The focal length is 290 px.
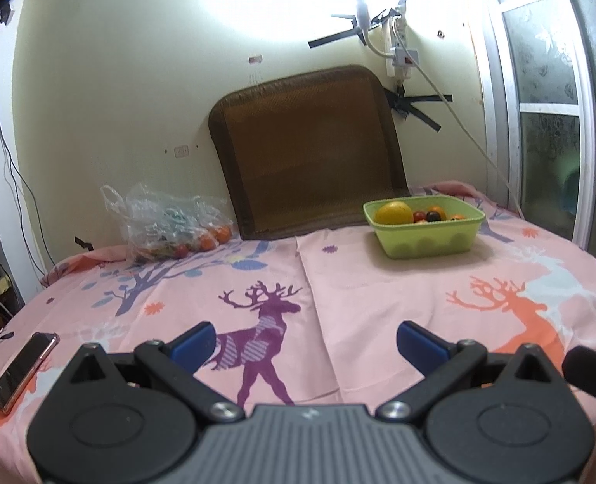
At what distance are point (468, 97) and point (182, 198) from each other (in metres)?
0.751

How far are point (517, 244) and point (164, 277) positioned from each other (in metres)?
0.587

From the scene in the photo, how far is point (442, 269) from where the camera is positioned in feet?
1.111

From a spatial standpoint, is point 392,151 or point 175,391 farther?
point 392,151

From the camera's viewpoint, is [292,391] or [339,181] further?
[339,181]

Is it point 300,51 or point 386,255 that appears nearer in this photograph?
point 386,255

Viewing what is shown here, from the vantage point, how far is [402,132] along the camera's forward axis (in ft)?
2.000

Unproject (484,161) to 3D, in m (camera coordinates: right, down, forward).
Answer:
(0.499, -0.225, 0.638)

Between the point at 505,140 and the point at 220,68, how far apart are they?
2.342 feet

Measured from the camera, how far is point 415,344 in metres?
0.106

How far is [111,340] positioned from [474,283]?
454 millimetres

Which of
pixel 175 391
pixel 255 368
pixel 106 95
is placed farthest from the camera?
pixel 106 95

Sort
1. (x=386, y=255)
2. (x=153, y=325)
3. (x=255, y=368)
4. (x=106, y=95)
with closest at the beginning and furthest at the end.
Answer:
(x=255, y=368) < (x=153, y=325) < (x=386, y=255) < (x=106, y=95)

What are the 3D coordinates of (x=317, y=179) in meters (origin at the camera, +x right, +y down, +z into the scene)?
(0.042, -0.136, 0.617)

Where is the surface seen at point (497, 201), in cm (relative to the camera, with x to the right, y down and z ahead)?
(53.8, -11.6, 64.4)

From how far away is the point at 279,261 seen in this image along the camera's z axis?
1.469ft

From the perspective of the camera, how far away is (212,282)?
0.417 m

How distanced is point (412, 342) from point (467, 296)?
219 millimetres

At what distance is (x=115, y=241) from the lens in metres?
0.650

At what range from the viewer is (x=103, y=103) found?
532 millimetres

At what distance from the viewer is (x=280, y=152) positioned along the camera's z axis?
597 mm

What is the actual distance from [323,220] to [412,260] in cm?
26.6

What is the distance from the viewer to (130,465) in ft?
0.118
